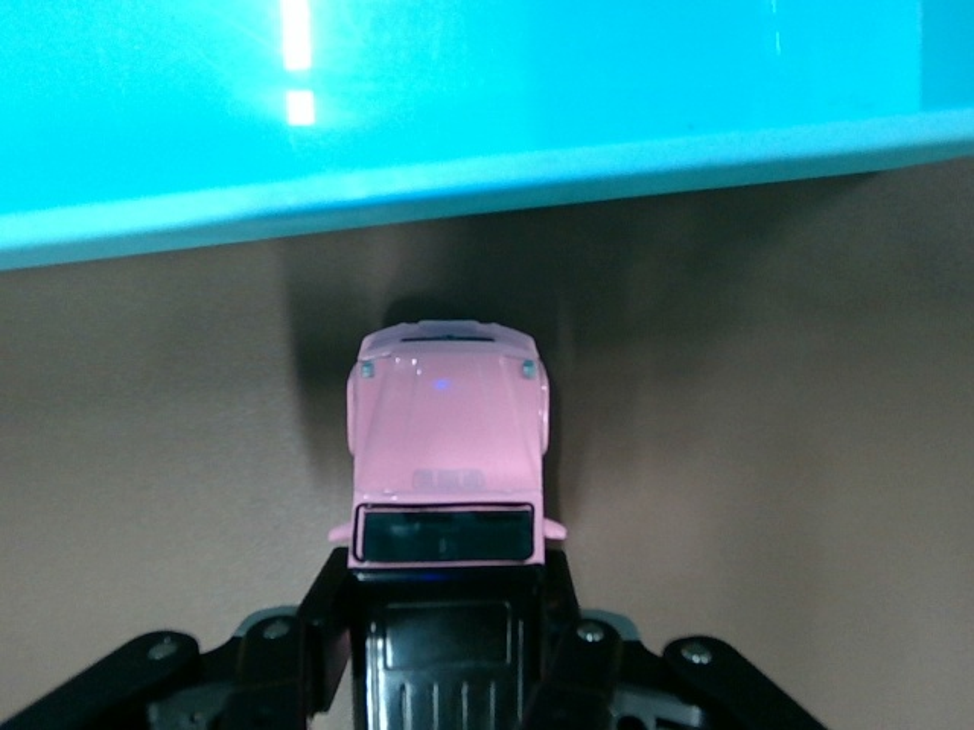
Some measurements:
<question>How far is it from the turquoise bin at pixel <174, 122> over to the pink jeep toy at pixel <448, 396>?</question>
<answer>11.8 cm</answer>
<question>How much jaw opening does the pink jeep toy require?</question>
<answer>5.1 cm</answer>
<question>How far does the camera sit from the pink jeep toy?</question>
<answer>15.2 cm</answer>
